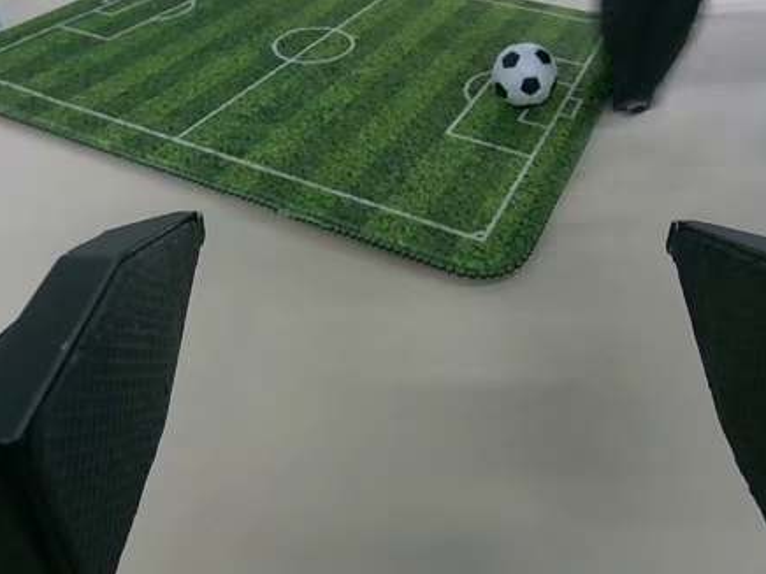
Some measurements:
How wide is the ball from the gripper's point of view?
approximately 24 mm
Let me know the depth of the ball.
approximately 246 mm
